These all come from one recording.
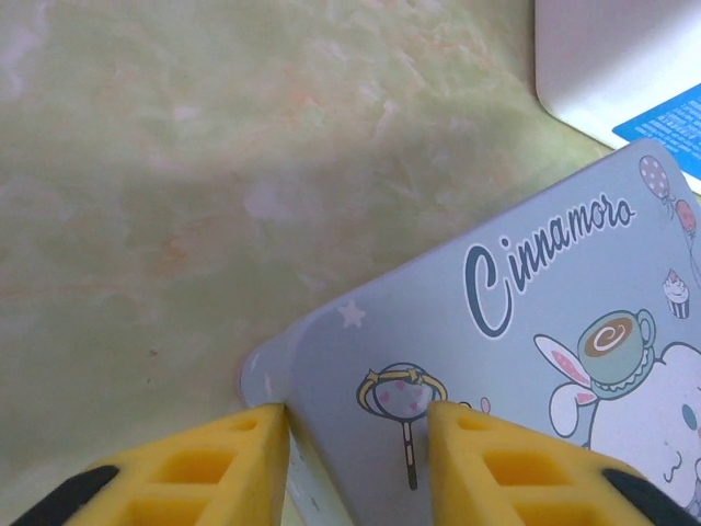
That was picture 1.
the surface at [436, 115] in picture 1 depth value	23 cm
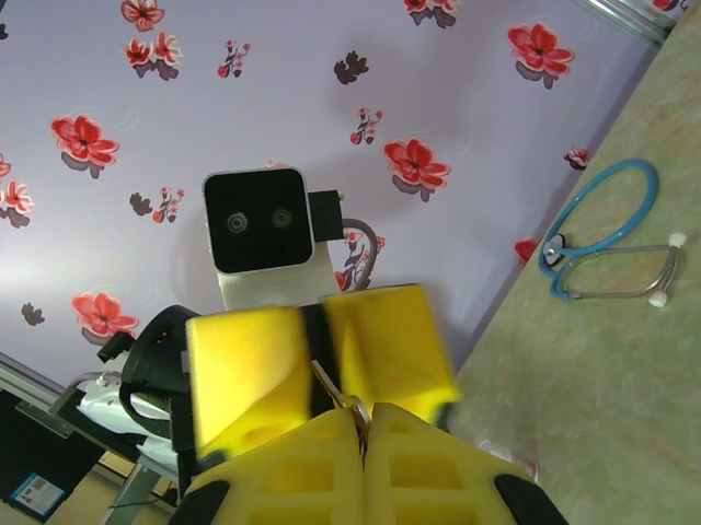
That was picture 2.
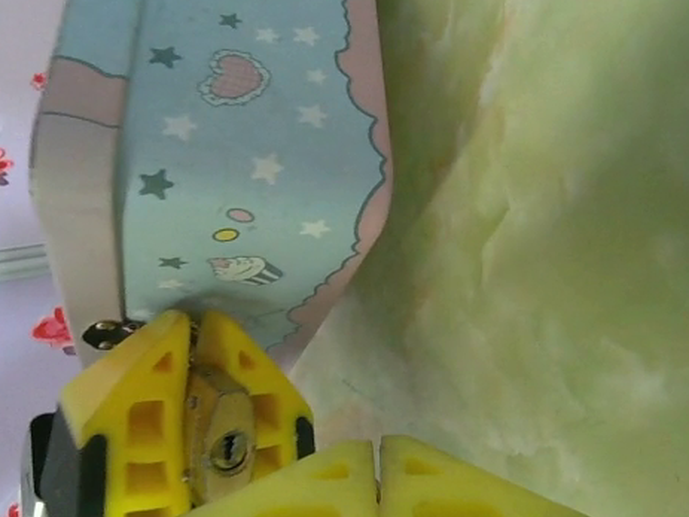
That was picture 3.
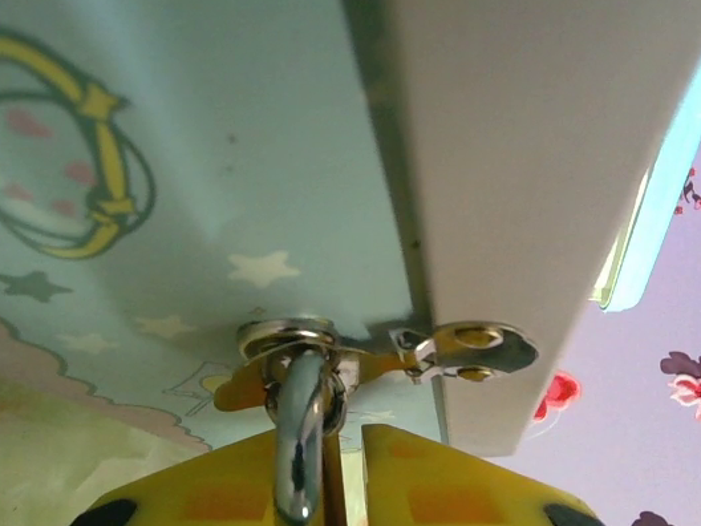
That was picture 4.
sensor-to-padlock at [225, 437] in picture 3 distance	13 cm
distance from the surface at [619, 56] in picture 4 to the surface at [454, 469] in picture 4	6 cm
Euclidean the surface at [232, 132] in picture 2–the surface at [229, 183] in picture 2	59 cm
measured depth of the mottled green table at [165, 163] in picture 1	16 cm
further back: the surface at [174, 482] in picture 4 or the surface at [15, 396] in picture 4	the surface at [15, 396] in picture 4
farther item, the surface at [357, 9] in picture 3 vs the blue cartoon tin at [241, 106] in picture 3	the surface at [357, 9] in picture 3
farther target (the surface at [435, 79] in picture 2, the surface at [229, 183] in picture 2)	the surface at [435, 79] in picture 2
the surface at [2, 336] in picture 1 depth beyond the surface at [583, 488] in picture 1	7 cm
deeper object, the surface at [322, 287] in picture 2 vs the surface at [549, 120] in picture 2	the surface at [549, 120] in picture 2
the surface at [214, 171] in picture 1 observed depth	17 cm
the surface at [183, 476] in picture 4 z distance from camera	7 cm
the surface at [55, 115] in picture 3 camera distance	12 cm
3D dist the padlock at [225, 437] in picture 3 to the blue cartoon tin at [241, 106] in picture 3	8 cm
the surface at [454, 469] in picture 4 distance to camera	7 cm
